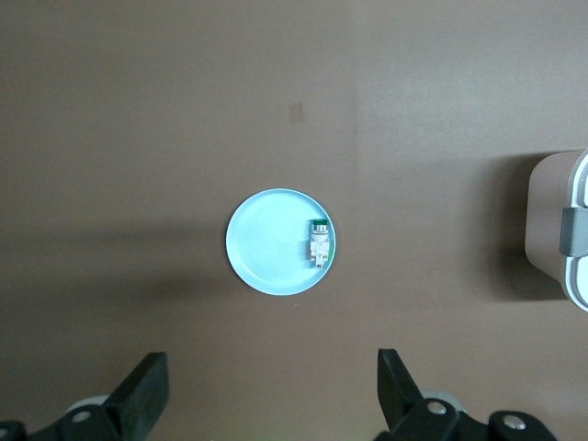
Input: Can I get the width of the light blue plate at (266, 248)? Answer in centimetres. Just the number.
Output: 18.7
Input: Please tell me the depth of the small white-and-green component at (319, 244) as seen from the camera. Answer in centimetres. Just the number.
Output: 58.4
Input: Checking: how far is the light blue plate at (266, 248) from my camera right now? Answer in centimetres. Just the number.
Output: 61.7
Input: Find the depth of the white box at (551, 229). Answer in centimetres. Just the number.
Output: 50.9
